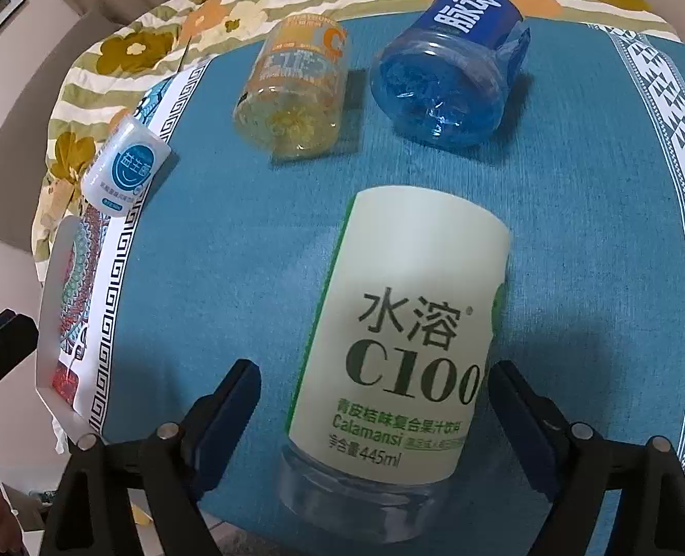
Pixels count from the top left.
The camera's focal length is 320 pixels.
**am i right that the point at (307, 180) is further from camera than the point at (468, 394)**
yes

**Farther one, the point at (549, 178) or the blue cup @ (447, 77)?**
the point at (549, 178)

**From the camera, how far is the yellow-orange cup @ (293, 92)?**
approximately 13.2 centimeters

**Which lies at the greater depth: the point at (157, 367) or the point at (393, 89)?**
the point at (157, 367)

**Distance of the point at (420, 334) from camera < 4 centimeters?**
no

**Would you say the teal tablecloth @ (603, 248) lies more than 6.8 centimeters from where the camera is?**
yes

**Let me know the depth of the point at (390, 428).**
approximately 7.4 centimeters

